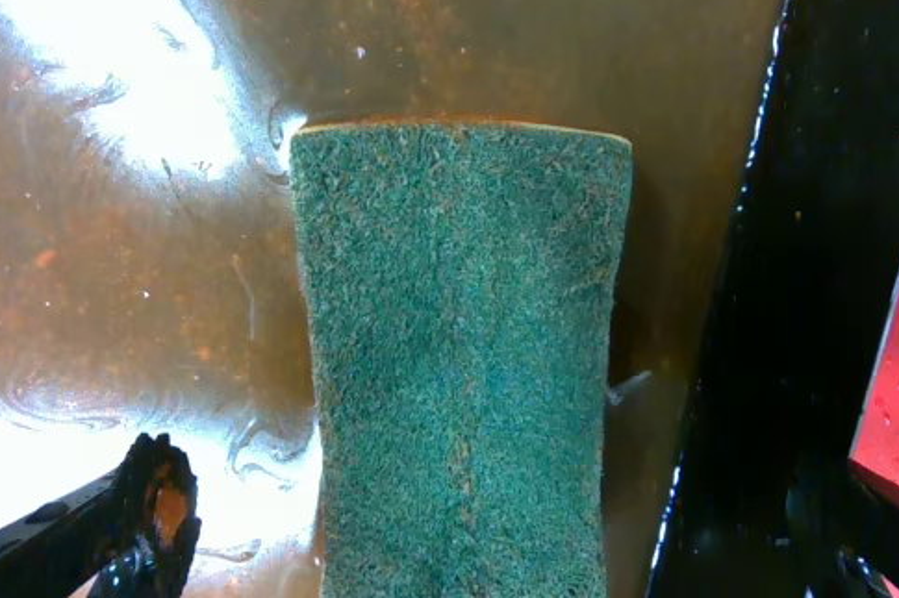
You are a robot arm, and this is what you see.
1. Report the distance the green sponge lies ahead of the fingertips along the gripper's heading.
Roughly 0.4in
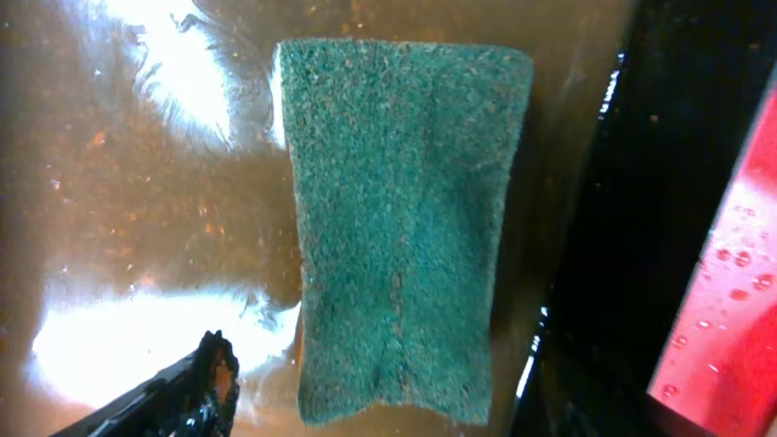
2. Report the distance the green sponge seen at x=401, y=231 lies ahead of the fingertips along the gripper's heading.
Roughly 0.4in
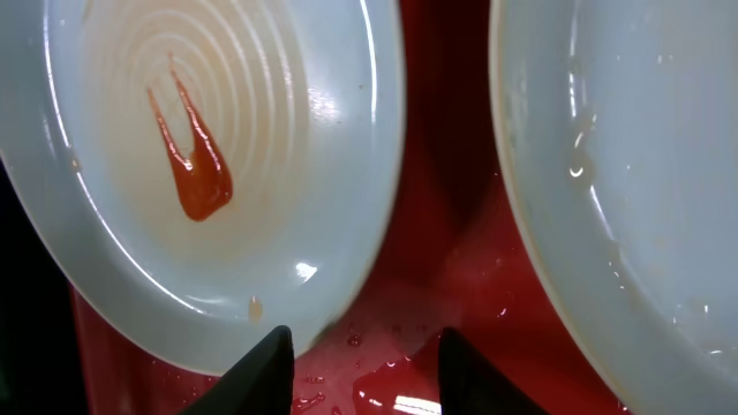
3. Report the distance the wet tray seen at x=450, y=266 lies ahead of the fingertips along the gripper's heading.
Roughly 0.6in
